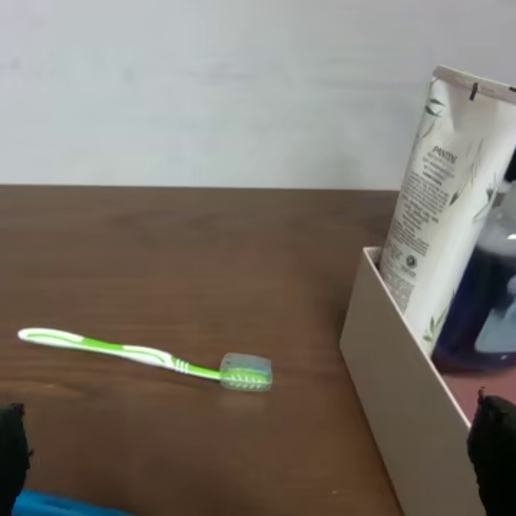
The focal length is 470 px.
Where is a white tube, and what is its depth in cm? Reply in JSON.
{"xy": [476, 109], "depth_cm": 23.6}
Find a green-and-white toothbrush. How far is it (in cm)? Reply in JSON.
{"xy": [244, 374], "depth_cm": 31.9}
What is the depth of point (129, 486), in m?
0.258
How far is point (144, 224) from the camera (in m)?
0.519
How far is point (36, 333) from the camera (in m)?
0.345
